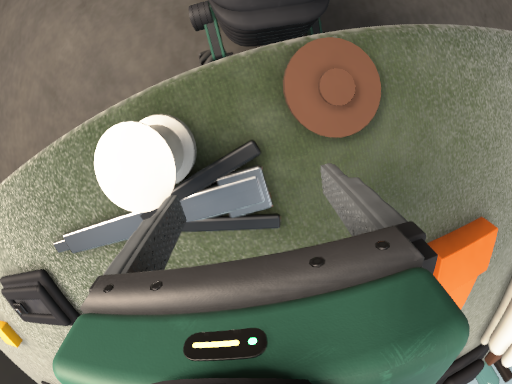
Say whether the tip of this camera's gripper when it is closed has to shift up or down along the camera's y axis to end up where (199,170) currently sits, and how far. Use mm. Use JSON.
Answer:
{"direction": "up", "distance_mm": 24}

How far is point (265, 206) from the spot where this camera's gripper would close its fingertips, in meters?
0.075

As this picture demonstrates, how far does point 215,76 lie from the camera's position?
0.712 ft

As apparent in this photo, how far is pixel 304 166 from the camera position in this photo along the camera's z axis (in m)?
0.252

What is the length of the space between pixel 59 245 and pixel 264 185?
31.9 centimetres

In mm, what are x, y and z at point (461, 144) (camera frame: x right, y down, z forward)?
(272, -63, 240)

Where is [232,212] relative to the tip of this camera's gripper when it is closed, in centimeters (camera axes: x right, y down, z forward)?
(-2.1, 2.0, 7.5)

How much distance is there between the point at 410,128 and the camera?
9.26 inches

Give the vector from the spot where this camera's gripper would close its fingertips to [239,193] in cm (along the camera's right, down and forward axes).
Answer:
(-1.3, 0.0, 6.6)

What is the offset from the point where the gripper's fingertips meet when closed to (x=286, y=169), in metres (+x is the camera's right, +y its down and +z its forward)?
(0.036, -0.025, 0.067)

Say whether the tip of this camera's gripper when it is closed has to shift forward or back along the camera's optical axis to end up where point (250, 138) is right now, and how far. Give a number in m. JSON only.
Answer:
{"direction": "forward", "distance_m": 0.055}

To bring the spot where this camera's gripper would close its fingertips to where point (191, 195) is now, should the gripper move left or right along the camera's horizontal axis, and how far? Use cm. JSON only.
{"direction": "left", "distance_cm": 6.4}

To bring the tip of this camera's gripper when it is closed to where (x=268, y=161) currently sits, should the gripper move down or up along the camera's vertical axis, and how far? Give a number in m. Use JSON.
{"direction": "up", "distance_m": 0.033}

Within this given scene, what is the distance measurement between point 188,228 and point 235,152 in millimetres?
102

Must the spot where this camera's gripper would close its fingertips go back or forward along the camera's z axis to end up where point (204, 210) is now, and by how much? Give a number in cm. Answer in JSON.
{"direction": "forward", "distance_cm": 7.3}

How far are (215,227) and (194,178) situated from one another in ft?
0.196

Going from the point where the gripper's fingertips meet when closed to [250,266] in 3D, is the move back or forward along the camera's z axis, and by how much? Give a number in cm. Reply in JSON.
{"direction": "back", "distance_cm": 11.4}

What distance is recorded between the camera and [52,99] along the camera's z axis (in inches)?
33.97

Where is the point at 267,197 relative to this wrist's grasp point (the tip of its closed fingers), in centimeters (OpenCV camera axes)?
(1.6, 0.4, 6.9)

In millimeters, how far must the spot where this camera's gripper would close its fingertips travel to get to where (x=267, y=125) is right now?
85
